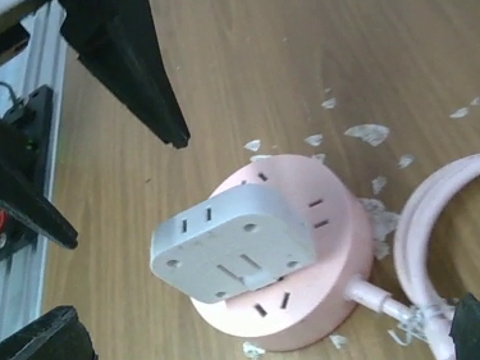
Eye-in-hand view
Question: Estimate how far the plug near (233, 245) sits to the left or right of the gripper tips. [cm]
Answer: It comes to 1.6 centimetres to the left.

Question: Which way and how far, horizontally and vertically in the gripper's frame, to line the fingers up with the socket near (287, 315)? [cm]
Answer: Move 0.7 centimetres to the right and 9.4 centimetres down.

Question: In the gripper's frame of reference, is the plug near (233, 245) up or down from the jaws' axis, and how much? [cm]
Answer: For the arm to point straight at the plug near (233, 245), its up/down shift in gripper coordinates is 5.3 centimetres down.

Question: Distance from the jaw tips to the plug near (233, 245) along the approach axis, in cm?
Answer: About 10.2 centimetres, forward only.

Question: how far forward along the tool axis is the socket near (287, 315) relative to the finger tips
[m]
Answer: I'd say 0.104 metres.

